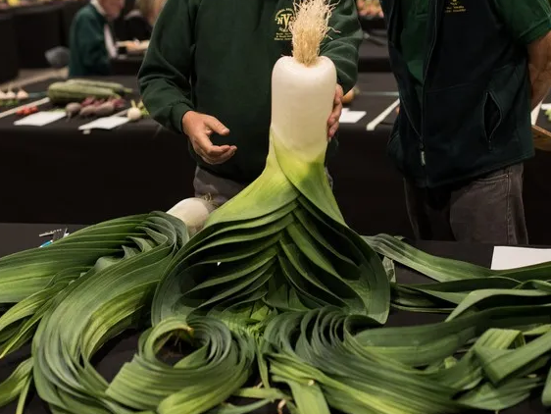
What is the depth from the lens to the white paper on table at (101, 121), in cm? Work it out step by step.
Edge pixels: (79, 129), (128, 117)
True span parallel to the image plane ≈ 21.9 cm
Apparent span = sqrt((128 - 79)^2 + (129 - 117)^2) = 50 px
Focal length ≈ 890 px
Distance = focal length * true span / apparent span = 890 * 21.9 / 50 = 389.8 cm
